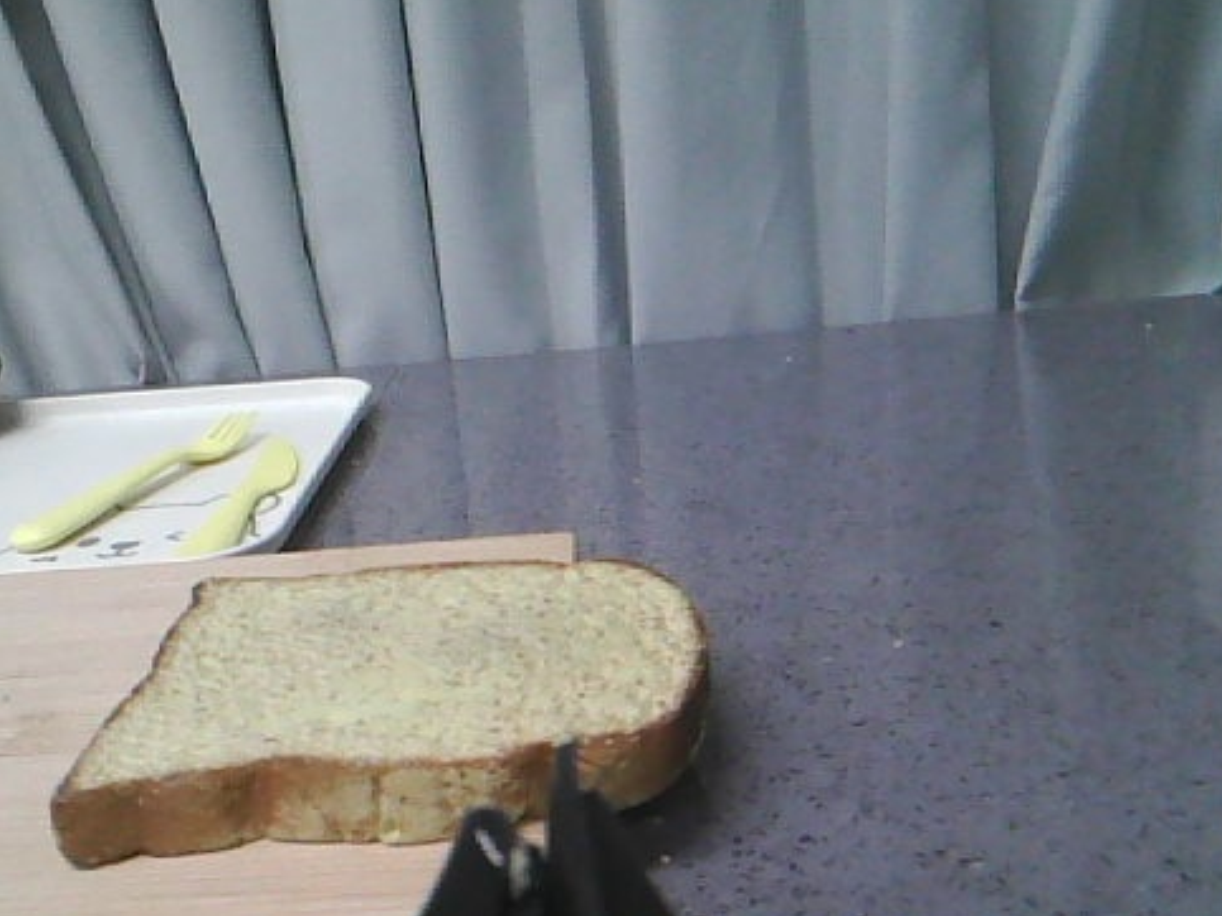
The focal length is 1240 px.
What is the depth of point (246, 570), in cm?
42.1
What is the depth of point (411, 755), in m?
0.26
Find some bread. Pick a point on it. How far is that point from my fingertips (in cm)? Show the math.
Where the fingertips would meet: pixel (548, 899), depth ≈ 11.7 cm
Bread: pixel (395, 689), depth ≈ 29.4 cm
Ahead = object depth − fingertip depth = 29.4 − 11.7 = 17.7 cm
Right of the fingertips ≈ -3.1 cm
Down from the fingertips ≈ -0.1 cm
Straight-line distance = √(ahead² + right² + down²) = √(17.7² + (-3.1)² + (-0.1)²) = 18.0 cm
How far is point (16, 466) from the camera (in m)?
0.62
